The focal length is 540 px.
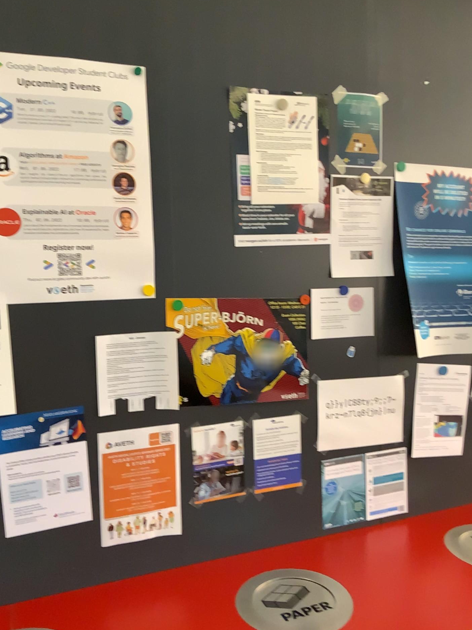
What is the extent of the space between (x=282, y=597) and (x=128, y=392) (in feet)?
2.06

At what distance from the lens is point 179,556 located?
4.81 ft

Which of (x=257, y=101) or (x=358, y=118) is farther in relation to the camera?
(x=358, y=118)

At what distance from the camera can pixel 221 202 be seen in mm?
1444

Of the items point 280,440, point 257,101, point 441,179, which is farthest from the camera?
point 441,179

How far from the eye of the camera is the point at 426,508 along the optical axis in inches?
68.8

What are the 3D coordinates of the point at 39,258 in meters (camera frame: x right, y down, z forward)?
(-0.47, -0.14, 1.29)

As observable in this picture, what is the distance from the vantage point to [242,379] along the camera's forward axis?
58.9 inches

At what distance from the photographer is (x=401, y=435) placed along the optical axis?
1696 millimetres

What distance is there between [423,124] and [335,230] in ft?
1.49

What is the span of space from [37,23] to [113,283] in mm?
637

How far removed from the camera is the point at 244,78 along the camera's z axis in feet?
4.73

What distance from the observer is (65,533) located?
136 cm

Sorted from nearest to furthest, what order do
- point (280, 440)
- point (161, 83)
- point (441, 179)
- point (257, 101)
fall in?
point (161, 83), point (257, 101), point (280, 440), point (441, 179)

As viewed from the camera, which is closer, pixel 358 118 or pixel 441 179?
pixel 358 118

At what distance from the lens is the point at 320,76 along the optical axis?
1517mm

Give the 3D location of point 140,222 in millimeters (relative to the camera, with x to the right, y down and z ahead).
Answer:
(-241, -234, 1363)

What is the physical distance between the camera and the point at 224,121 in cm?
143

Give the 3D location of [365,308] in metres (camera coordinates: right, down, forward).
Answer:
(0.39, -0.02, 1.62)

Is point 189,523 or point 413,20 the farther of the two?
point 413,20

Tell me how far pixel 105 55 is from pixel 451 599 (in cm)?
156

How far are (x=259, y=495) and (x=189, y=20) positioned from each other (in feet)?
4.27

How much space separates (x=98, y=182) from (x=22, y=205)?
0.61 feet
